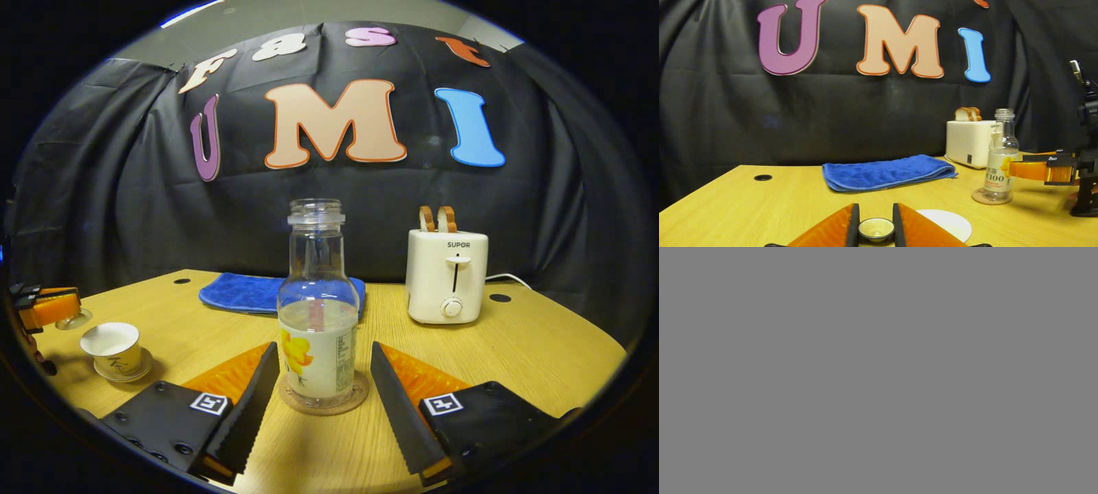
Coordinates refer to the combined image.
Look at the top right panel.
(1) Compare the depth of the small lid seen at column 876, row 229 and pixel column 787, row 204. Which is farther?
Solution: Pixel column 787, row 204
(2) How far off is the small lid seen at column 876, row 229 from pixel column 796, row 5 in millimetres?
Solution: 741mm
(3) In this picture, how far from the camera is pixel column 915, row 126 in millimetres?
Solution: 645mm
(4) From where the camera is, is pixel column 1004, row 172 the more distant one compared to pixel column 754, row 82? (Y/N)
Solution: N
